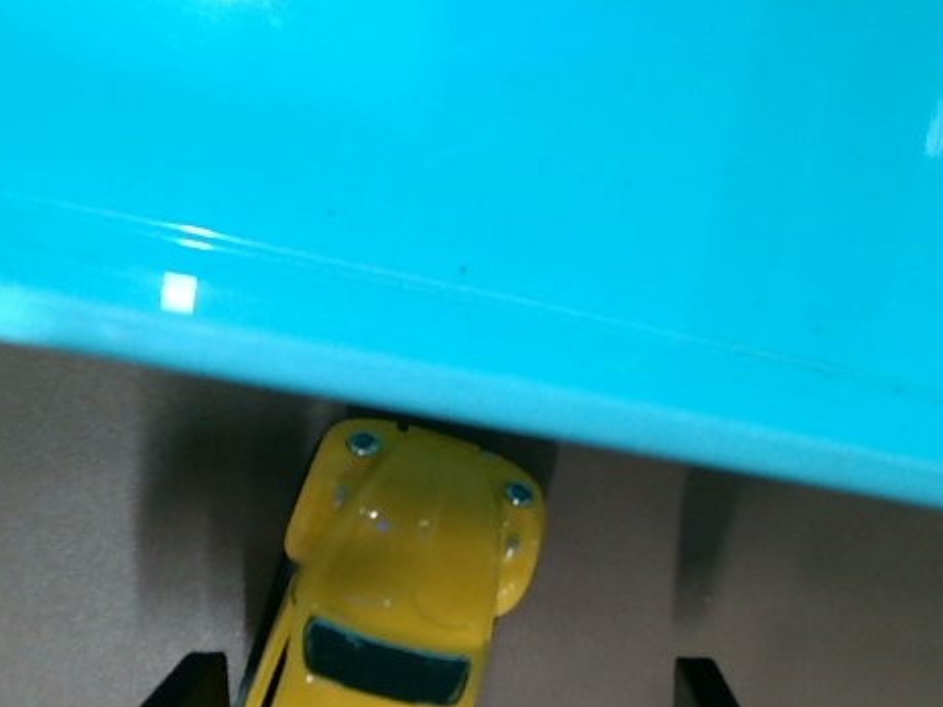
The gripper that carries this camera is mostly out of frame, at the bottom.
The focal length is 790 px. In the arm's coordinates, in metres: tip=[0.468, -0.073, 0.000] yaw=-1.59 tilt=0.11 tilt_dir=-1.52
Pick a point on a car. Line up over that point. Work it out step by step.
Car: pixel (387, 673)
Spot straight below the gripper: (458, 677)
Offset right in the image ≈ -0.013 m
Offset up in the image ≈ 0.012 m
Image right, in the arm's axes = (cos(yaw), sin(yaw)) = (cos(-1.59), sin(-1.59)) = (-0.019, -1.000)
Image up, in the arm's axes = (-sin(yaw), cos(yaw)) = (1.000, -0.019)
Move = offset right · image right + offset up · image up = -0.013 · (-0.019, -1.000) + 0.012 · (1.000, -0.019) = (0.012, 0.013) m
New position = tip + move = (0.468, -0.073) + (0.012, 0.013) = (0.480, -0.060) m
Distance to move = √(0.012² + 0.013²) = 0.018 m
Lined up to begin with (within 0.02 m)? 0.018 < 0.02, so yes
